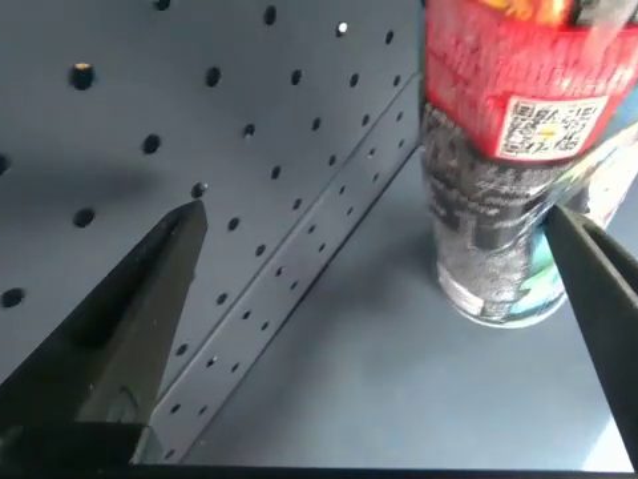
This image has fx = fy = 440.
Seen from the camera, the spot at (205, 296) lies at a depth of 6.8 inches.
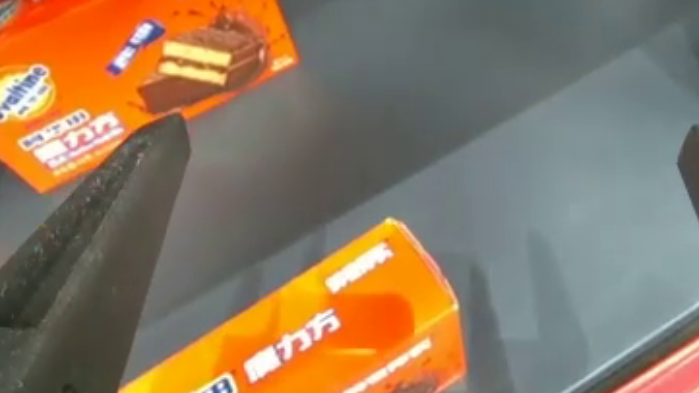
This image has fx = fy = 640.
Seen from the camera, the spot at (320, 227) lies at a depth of 13.6 inches.
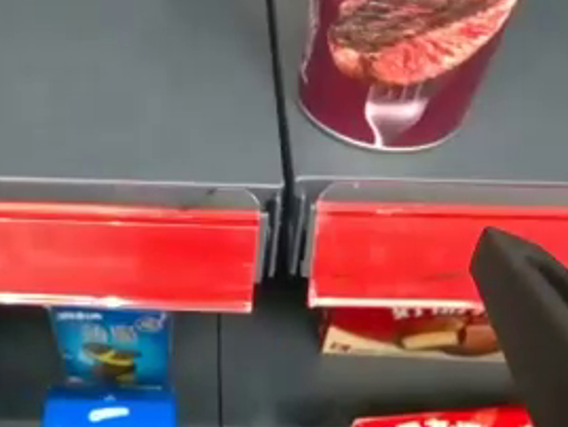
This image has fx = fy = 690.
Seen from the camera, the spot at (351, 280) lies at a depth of 10.3 inches.
